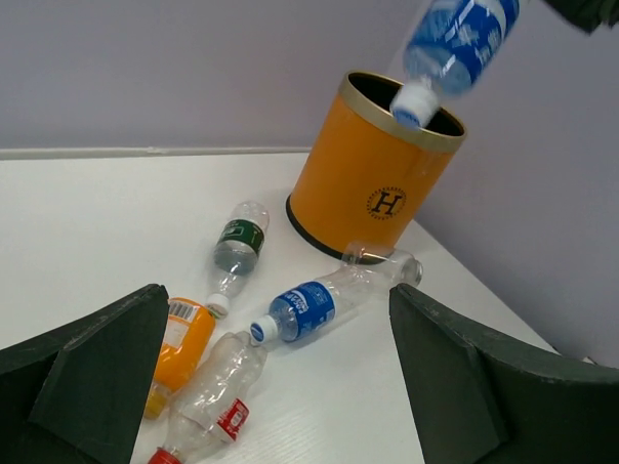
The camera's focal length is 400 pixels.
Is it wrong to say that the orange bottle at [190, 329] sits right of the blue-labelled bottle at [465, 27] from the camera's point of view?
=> Yes
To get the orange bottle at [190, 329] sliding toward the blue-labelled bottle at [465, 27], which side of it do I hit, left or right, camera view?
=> Left
